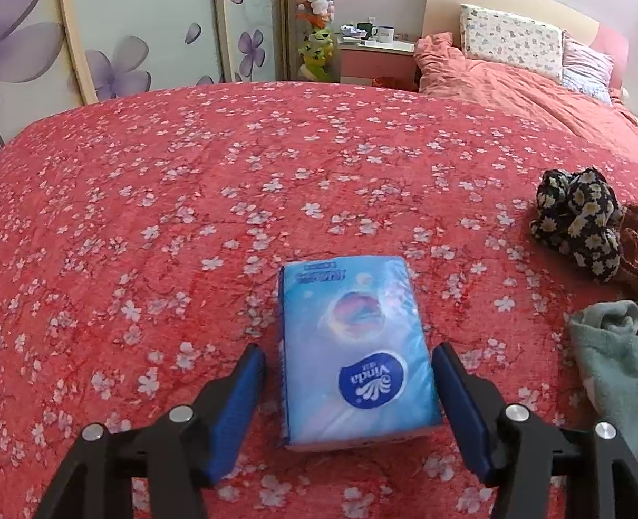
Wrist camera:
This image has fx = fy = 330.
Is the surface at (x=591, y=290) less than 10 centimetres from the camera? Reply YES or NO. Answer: NO
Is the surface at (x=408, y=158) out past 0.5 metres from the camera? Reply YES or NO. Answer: NO
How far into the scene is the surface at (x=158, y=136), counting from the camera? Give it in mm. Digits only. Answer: 263
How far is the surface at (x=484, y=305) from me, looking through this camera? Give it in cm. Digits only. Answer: 14.0
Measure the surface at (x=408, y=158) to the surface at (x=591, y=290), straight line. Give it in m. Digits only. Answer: 0.155
